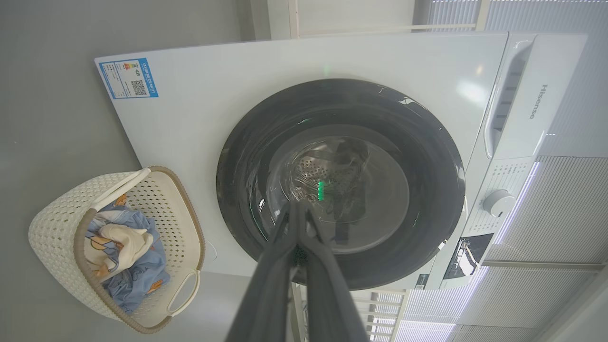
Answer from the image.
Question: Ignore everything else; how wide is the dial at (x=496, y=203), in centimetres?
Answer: 5.0 cm

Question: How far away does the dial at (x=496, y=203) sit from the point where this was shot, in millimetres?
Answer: 434 mm

